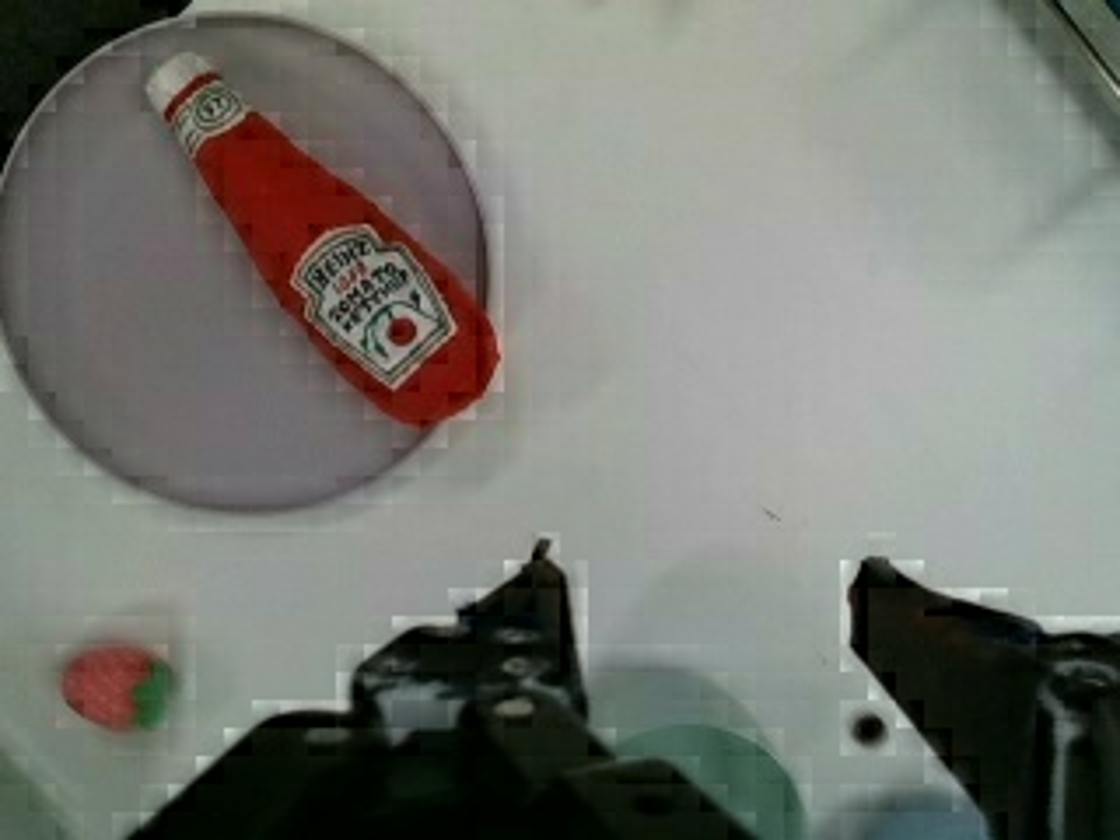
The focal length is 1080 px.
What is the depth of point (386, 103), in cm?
52.7
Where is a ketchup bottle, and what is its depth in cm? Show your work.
Location: (379, 302)
Endpoints: (150, 76), (474, 401)
Apparent span = √((474 - 150)² + (401 - 76)²) = 459 px
Physical span ≈ 21.6 cm
Distance from the camera = focal length · physical span / apparent span = 1080 · 21.6 / 459 = 50.8 cm
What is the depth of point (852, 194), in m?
0.542
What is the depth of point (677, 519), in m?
0.543
